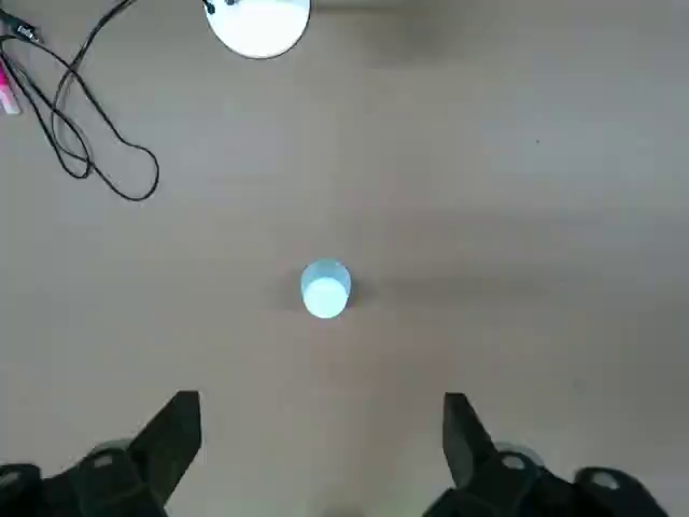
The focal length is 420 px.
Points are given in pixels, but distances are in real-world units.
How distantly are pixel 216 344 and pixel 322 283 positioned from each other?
0.221 meters

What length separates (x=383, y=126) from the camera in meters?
0.597

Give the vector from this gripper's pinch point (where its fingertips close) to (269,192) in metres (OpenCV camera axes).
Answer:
(-0.103, -0.156, 0.453)

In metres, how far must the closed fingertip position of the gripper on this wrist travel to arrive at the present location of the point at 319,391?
0.541

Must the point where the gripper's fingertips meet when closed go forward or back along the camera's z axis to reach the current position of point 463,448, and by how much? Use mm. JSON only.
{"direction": "back", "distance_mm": 43}

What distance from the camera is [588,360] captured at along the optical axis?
0.682m

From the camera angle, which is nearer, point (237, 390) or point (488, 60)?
point (488, 60)

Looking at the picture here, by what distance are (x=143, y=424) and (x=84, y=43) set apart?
571 mm

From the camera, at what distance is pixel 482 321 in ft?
2.168

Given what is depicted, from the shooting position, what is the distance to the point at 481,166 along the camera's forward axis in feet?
2.014

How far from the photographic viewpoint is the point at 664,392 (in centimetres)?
69.9

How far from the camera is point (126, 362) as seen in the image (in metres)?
0.651

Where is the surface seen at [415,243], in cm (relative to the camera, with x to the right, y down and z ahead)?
(10.4, -3.1, 63.2)

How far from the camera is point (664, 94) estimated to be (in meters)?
0.604

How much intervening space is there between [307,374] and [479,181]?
39.9 centimetres

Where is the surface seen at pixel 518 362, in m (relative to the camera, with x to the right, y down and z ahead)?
(0.280, 0.159, 0.677)

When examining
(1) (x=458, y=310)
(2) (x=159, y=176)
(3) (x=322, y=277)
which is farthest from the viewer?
(1) (x=458, y=310)

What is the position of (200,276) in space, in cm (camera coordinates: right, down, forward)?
(-21.9, 1.8, 62.9)

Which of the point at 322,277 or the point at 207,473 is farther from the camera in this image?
the point at 207,473

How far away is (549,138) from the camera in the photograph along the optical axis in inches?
24.00

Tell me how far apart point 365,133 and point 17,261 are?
546 mm

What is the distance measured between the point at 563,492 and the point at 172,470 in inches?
4.11

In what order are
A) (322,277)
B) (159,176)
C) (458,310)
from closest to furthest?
(322,277), (159,176), (458,310)

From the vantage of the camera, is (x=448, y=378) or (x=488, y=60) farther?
(x=448, y=378)

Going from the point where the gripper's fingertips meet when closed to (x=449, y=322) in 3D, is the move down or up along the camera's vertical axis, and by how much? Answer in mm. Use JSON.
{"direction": "down", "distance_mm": 41}

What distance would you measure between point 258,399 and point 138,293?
249 mm

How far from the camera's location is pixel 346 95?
1.925 ft
